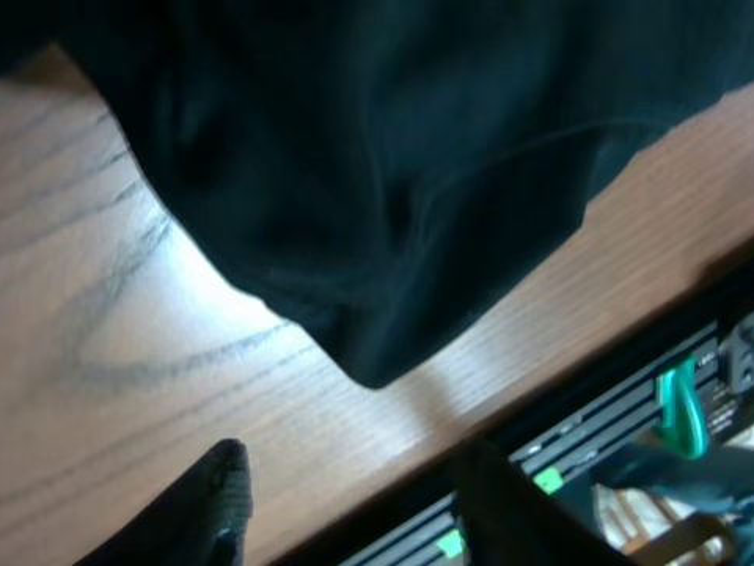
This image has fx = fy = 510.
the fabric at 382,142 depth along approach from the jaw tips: 7.9 centimetres.
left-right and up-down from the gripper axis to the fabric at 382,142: Right: 0.9 centimetres and up: 4.4 centimetres.
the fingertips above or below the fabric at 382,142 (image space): Below.
